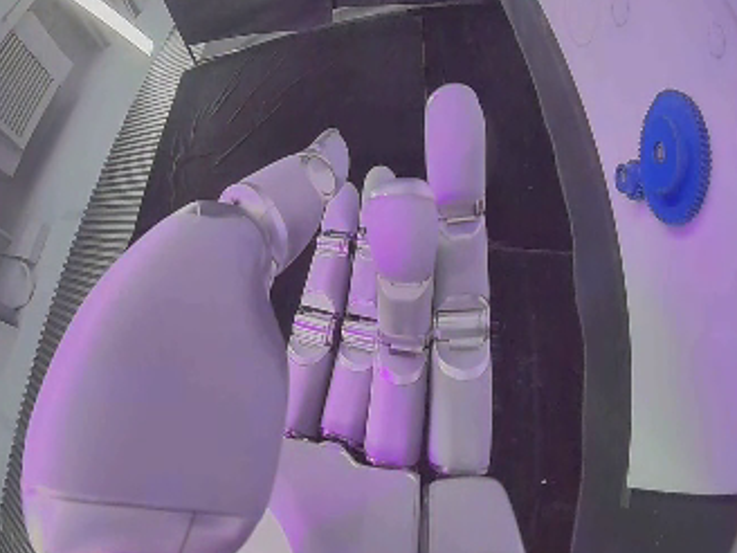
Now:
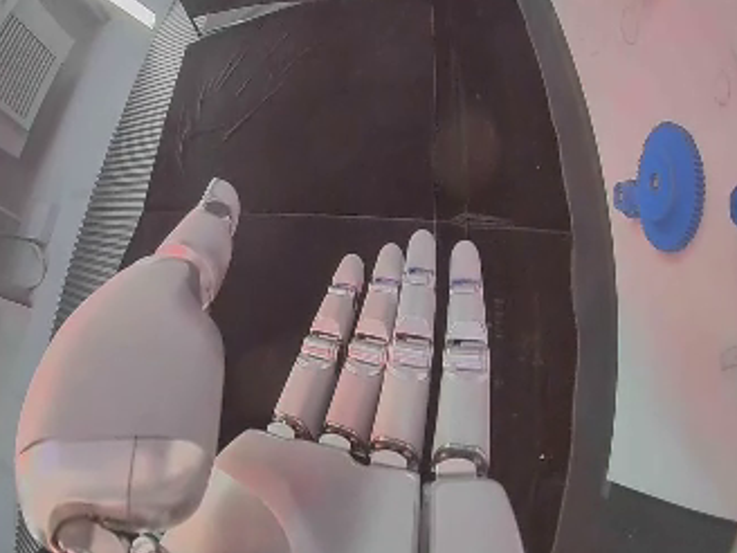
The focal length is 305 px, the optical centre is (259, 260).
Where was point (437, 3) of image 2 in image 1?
[428, 32]
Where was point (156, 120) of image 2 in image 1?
[149, 144]
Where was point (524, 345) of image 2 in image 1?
[521, 366]
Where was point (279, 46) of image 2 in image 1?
[273, 74]
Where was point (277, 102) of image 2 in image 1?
[270, 128]
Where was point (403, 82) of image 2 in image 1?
[395, 108]
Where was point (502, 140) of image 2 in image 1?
[493, 162]
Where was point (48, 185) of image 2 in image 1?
[40, 205]
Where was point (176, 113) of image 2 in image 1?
[169, 138]
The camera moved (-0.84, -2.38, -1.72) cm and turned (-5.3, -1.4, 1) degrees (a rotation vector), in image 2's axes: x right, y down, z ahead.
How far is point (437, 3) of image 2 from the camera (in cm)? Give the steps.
Same point in image 1: (428, 32)
Lens distortion: too large to triangulate
Depth: about 85.0 cm
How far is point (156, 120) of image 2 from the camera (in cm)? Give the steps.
Same point in image 1: (149, 144)
Lens distortion: too large to triangulate
Depth: about 134.6 cm
